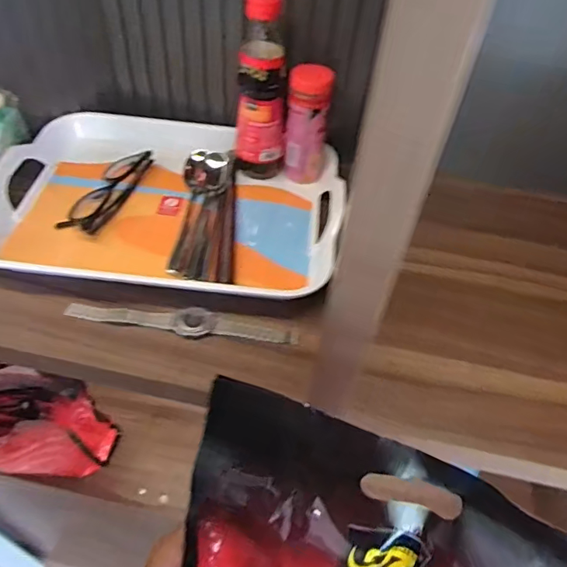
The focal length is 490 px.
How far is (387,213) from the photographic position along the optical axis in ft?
0.82

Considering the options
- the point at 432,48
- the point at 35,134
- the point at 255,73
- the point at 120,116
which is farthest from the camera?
the point at 120,116

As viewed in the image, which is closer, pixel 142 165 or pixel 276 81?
pixel 276 81

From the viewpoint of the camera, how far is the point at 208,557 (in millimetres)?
308

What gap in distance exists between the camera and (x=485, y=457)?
0.40 m

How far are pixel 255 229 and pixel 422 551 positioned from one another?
1.677ft

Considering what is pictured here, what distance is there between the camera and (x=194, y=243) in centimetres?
51.8

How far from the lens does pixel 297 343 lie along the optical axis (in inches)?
18.12

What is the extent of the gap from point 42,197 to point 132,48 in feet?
0.69

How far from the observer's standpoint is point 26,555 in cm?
119.2

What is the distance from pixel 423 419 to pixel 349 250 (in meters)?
0.21

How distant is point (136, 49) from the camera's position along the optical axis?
23.20 inches

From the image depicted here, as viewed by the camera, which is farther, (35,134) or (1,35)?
(35,134)

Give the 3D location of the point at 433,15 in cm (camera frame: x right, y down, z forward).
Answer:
(5.4, -9.7, 17.9)

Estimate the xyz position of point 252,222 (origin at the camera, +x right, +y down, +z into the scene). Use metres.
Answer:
(-0.044, -0.087, 0.709)

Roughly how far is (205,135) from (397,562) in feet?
2.21

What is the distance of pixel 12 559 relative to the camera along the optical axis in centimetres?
116.6

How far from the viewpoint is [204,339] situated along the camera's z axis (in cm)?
45.4

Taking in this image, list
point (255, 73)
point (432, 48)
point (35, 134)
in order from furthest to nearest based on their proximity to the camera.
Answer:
point (35, 134), point (255, 73), point (432, 48)

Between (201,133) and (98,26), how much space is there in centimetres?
24.5

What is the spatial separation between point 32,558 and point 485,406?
1.23m

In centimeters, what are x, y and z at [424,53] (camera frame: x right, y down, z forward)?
(5.4, -8.8, 19.0)

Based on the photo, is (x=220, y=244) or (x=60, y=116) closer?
(x=220, y=244)
